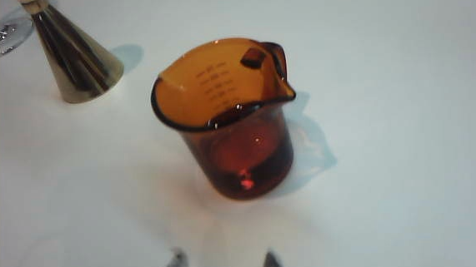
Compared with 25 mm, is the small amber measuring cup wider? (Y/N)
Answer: Y
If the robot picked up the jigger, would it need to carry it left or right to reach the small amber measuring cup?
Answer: right
